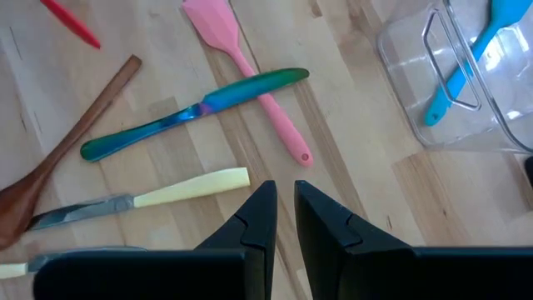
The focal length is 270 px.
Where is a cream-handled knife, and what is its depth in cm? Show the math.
Location: (219, 182)
Opposite edges: (29, 225), (247, 175)
Size in the image = sqrt((247 - 29)^2 + (225 - 175)^2) = 224 px
Actual size: about 20.5 cm
Depth = focal length * actual size / size in the image = 270 * 20.5 / 224 = 24.7 cm
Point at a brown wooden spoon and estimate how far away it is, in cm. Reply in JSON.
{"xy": [19, 195], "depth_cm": 24.4}
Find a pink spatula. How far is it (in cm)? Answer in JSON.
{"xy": [210, 12], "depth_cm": 27.5}
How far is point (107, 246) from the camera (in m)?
0.251
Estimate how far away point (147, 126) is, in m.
0.260
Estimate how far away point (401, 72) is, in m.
0.286
